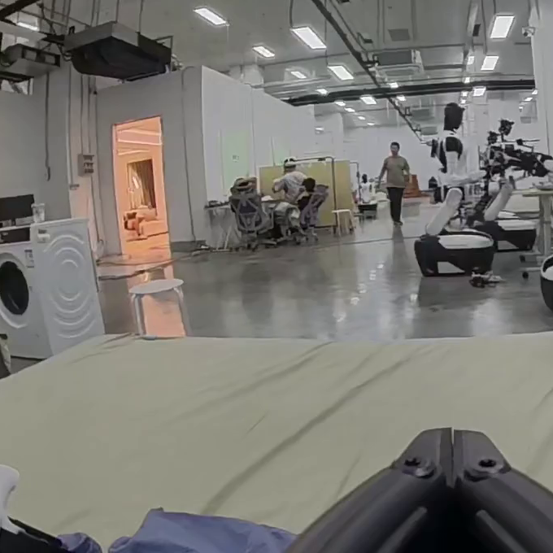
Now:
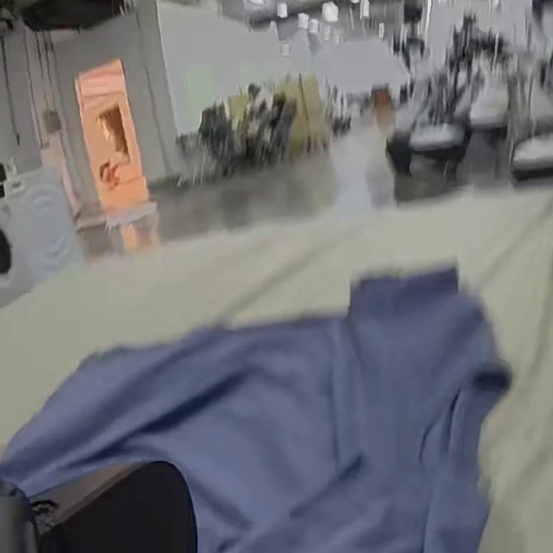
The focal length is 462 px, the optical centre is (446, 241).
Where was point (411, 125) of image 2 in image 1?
[441, 228]
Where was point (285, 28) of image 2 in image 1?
[322, 108]
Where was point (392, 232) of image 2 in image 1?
[437, 369]
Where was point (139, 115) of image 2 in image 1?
[171, 172]
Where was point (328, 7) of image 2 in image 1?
[366, 94]
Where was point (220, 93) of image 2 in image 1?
[253, 166]
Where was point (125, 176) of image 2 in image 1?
[150, 229]
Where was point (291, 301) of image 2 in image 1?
[338, 451]
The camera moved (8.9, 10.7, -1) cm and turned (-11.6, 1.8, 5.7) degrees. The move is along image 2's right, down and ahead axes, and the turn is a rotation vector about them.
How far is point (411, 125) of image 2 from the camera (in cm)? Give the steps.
Same point in image 1: (441, 228)
Lens distortion: small
With the camera's turn undone = (441, 228) rotated by (11.6, -1.8, -5.7) degrees = (420, 134)
Shift in x = 420 - 411 = 9 px, too small to triangulate
Estimated depth ≈ 420.7 cm
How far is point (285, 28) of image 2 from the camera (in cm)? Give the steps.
Same point in image 1: (322, 108)
Lens distortion: too large to triangulate
Estimated depth ≈ 782.1 cm
